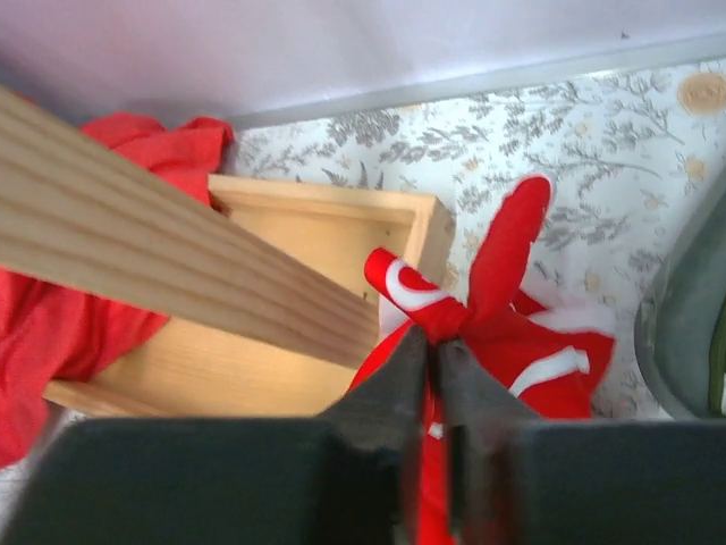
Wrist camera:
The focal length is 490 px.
[request] Left or right of the claw is the wooden beam at (65, 215)?
[reply] left
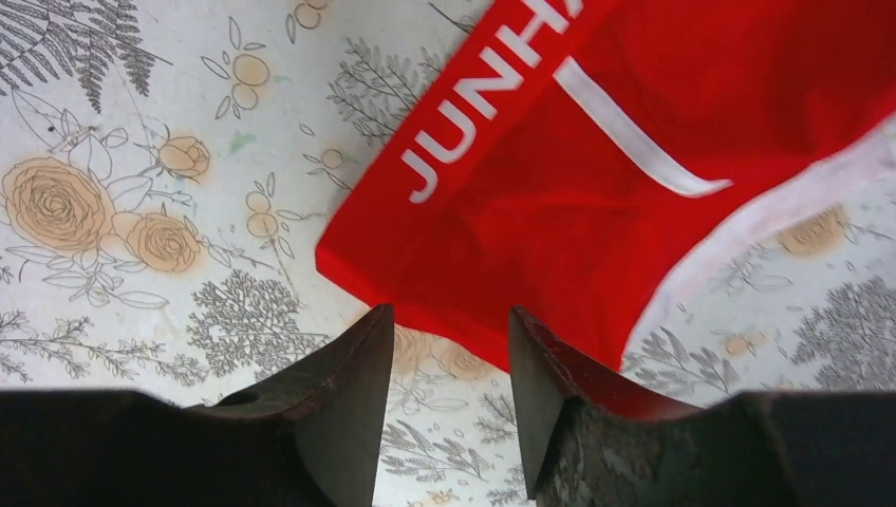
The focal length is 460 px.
[request] Left or right of the claw is the red cloth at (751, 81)?
[reply] right
